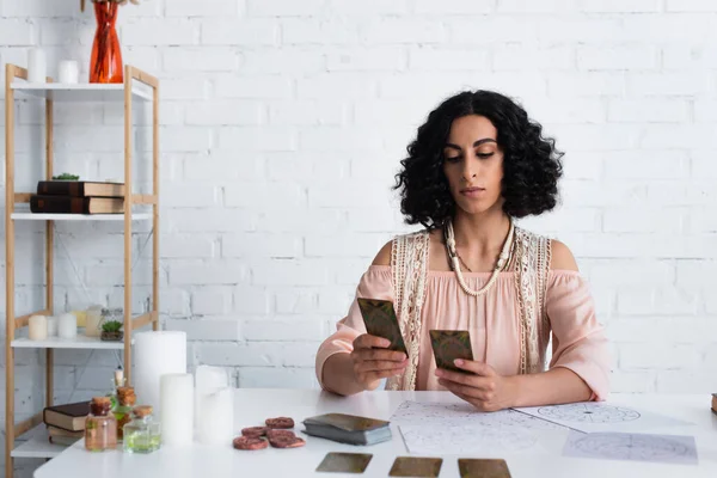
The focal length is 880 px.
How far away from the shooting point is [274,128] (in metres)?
3.05

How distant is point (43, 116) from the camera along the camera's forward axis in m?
3.11

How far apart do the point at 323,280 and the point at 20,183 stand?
1.12 meters

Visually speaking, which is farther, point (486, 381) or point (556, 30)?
point (556, 30)

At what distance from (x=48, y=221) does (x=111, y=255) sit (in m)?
0.25

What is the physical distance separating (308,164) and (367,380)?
132 centimetres

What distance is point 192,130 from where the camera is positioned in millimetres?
3078

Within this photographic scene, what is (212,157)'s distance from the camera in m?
3.07

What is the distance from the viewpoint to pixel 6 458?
2.89 meters

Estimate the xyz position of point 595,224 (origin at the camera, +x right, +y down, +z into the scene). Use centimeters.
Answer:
(80, -5, 300)

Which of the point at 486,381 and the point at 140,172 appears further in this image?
the point at 140,172

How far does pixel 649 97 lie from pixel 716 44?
0.91 feet

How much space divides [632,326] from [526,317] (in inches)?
38.8

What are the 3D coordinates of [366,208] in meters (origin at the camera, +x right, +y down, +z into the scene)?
(0.03, -0.10, 3.04)

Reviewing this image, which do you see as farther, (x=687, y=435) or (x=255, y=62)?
(x=255, y=62)

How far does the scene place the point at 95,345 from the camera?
9.21 ft

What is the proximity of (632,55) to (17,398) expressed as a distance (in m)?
2.46

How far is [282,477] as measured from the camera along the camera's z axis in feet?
4.44

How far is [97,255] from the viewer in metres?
3.12

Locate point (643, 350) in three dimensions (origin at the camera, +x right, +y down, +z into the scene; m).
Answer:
(0.97, 0.38, 3.01)

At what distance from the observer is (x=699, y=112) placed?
296 centimetres
